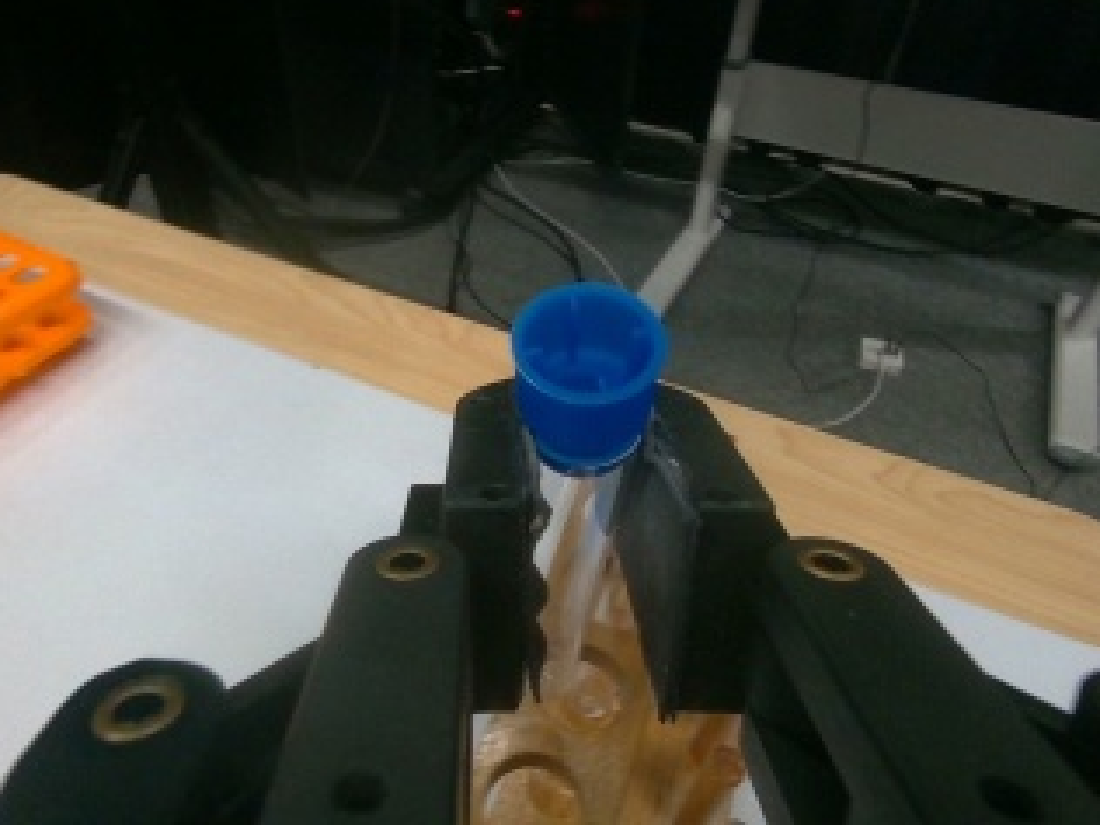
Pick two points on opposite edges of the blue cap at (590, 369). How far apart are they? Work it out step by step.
Actual size ≈ 1.9 cm
Endpoints: (590, 283), (590, 471)
Size in the image = 471 − 283 = 188 px
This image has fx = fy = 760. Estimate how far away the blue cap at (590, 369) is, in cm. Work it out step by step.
Depth = focal length × actual size ÷ size in the image = 760 × 1.9 ÷ 188 = 7.7 cm
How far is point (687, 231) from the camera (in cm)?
167.3
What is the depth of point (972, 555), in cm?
34.7
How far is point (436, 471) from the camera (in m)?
0.352
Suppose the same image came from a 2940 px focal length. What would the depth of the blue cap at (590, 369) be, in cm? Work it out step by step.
Depth = focal length × actual size ÷ size in the image = 2940 × 1.9 ÷ 188 = 29.7 cm
